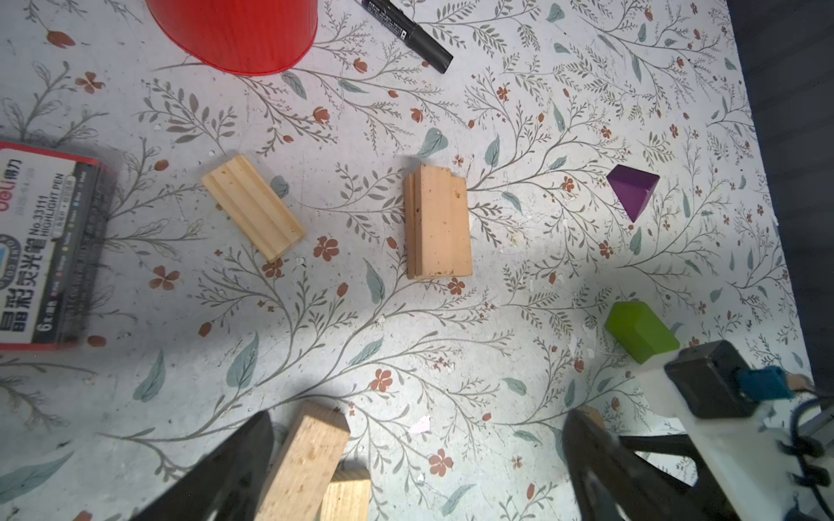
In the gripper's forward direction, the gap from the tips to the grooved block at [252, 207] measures 115 mm.
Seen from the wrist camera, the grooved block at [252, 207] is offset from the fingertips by 100 mm left.
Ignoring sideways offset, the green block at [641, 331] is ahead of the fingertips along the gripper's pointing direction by 149 mm.
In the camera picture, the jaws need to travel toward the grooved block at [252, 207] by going up.
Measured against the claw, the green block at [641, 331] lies right.
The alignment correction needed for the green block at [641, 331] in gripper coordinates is 207 mm right and 87 mm down.
